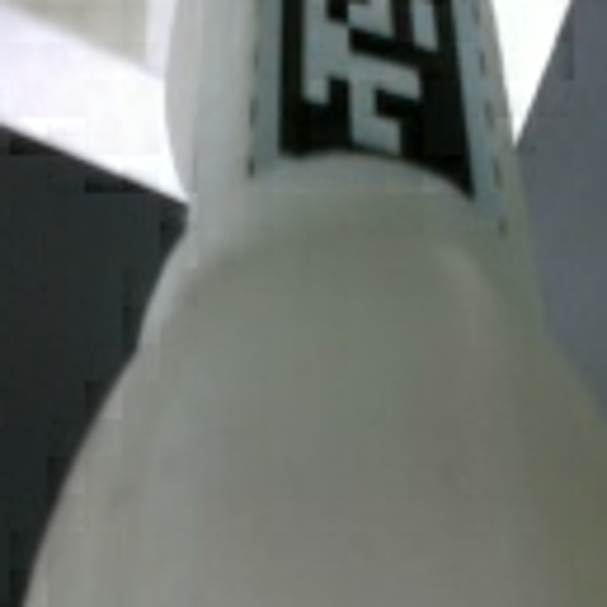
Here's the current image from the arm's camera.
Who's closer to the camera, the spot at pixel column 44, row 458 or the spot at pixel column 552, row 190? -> The spot at pixel column 552, row 190.
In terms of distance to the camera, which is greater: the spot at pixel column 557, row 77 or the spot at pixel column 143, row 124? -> The spot at pixel column 557, row 77.
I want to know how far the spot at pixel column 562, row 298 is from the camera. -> Around 25.2 cm.
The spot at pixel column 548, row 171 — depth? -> Around 23.0 cm.
